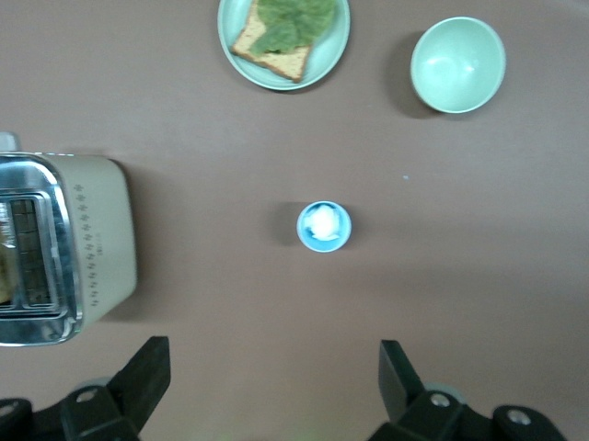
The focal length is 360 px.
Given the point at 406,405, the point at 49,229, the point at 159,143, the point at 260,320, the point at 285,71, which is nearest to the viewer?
the point at 406,405

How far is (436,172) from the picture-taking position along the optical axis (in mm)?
598

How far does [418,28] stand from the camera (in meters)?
0.565

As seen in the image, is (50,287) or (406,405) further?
(50,287)

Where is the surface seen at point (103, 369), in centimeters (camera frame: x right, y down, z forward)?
(-36.2, 27.2, 66.1)

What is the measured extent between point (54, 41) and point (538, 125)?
2.642 ft

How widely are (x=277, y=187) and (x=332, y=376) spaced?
361 millimetres

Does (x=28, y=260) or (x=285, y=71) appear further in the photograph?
(x=285, y=71)

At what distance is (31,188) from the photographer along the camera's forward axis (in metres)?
0.433

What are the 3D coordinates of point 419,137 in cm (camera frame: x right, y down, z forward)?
(20.2, -14.5, 59.0)

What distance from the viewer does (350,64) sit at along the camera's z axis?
57.4 cm

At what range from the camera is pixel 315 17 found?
0.537 meters

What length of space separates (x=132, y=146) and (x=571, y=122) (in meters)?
0.730

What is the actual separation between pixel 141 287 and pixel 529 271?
27.11 inches

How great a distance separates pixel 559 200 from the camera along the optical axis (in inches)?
23.71

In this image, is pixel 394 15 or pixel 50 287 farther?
pixel 394 15

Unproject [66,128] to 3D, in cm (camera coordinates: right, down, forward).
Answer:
(-38.9, -16.3, 59.6)

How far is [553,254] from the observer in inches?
24.25

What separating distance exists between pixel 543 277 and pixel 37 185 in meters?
0.789

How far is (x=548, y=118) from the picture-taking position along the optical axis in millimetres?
583

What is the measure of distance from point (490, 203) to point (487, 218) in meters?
0.025

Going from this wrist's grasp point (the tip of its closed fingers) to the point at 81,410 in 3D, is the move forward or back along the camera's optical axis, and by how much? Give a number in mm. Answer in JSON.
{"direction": "back", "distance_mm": 63}

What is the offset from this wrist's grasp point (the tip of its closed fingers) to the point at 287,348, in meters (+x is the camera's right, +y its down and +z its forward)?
(-0.007, 0.165, 0.486)

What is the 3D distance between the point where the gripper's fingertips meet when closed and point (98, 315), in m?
0.451

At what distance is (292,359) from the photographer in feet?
2.144

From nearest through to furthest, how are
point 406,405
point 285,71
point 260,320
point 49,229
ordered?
point 406,405 < point 49,229 < point 285,71 < point 260,320

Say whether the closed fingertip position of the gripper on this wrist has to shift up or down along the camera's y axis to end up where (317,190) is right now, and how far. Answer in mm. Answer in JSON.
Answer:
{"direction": "up", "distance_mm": 120}
